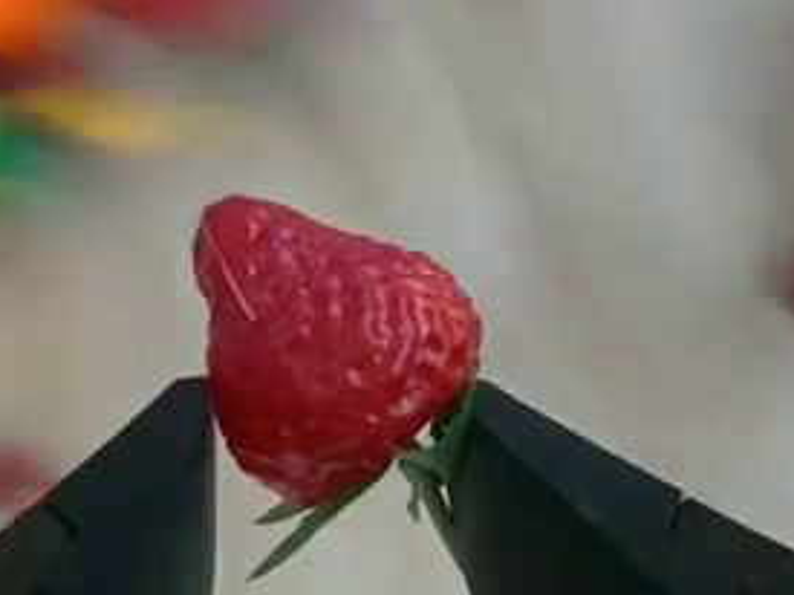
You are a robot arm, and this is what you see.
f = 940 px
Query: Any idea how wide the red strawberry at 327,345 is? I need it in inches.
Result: 1.1
